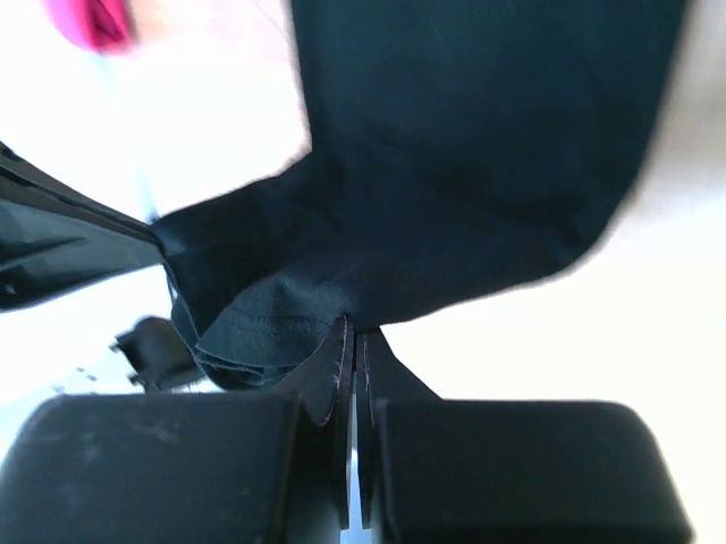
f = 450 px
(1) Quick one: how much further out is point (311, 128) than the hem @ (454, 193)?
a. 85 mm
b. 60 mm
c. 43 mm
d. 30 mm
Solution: b
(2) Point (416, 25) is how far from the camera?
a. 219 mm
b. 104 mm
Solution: a
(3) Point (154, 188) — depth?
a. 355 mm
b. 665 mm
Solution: b
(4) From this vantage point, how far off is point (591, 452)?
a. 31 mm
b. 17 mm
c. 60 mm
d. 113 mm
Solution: a
